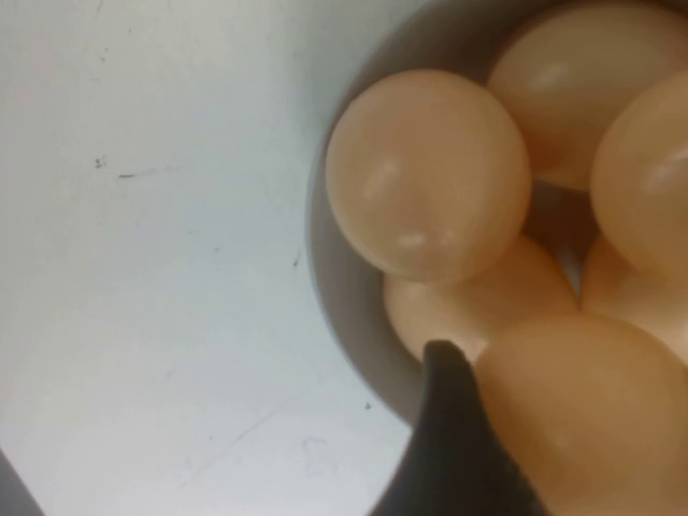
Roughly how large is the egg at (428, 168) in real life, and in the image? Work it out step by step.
Real size ≈ 4.4 cm
Edges: (428, 70), (428, 280)
Size in pixels = 280 - 70 = 210 px
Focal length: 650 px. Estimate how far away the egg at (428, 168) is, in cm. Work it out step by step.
Distance from the camera = focal length * real size / size in pixels = 650 * 4.4 / 210 = 13.6 cm
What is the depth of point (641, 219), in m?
0.11
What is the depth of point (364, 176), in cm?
13.3
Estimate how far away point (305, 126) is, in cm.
20.6
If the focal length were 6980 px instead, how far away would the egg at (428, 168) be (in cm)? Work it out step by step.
Distance from the camera = focal length * real size / size in pixels = 6980 * 4.4 / 210 = 146.2 cm
